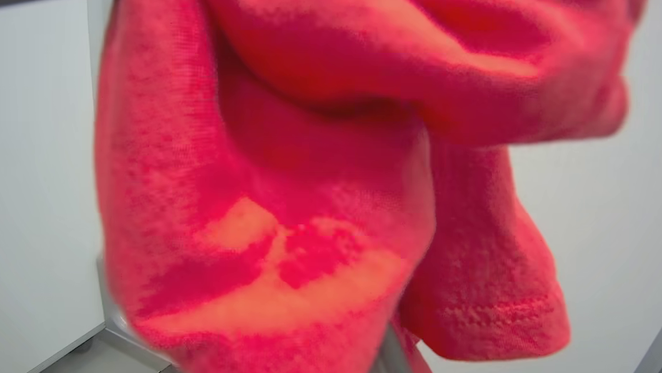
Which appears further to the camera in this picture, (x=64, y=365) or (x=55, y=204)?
(x=64, y=365)

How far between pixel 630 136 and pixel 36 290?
0.907 m

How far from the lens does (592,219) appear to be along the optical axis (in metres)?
0.500

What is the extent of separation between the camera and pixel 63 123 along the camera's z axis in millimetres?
519

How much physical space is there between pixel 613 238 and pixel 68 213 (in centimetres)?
84.2

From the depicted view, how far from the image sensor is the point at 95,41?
0.536 metres

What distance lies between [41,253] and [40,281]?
0.174 feet

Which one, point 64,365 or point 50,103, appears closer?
point 50,103

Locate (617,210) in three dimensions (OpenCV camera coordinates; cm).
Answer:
(38.9, 3.3, 48.8)

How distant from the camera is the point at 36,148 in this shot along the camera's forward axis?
0.488 metres

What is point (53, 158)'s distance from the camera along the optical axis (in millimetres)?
518

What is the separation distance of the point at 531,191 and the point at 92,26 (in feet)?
2.326

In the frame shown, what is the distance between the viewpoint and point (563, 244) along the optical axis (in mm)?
519

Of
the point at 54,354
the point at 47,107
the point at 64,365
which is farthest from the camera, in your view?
the point at 64,365

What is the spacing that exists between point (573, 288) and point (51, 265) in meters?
0.833

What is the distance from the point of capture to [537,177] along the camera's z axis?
1.661 ft

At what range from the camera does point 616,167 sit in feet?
1.560

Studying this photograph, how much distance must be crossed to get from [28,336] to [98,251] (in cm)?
17.4

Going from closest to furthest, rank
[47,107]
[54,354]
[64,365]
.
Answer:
[47,107] < [54,354] < [64,365]

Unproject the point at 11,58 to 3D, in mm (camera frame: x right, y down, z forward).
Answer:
(-426, -171, 430)

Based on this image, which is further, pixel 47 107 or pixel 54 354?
pixel 54 354

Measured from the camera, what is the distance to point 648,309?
50.4 cm

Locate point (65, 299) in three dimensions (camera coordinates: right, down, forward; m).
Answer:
(-0.481, 0.206, 0.589)
